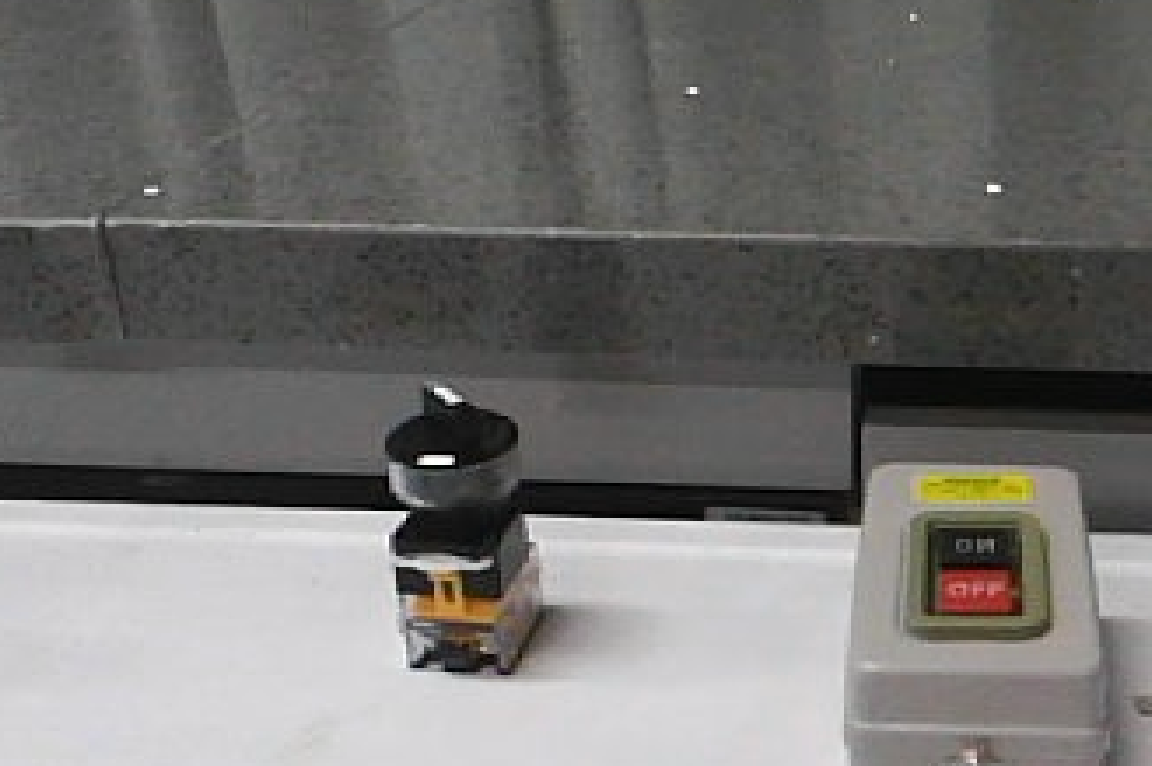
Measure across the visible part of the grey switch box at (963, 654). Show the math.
Real size ~ 5.6 cm
Opposite edges: (849, 654), (1101, 654)
Size in pixels = 1101 - 849 = 252 px
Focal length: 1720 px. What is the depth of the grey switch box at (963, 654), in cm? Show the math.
Distance from the camera = focal length * real size / size in pixels = 1720 * 5.6 / 252 = 38.2 cm
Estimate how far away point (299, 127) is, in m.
0.605
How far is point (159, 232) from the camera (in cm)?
51.0
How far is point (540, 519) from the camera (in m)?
0.543
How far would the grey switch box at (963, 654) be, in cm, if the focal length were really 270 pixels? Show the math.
Distance from the camera = focal length * real size / size in pixels = 270 * 5.6 / 252 = 6.0 cm
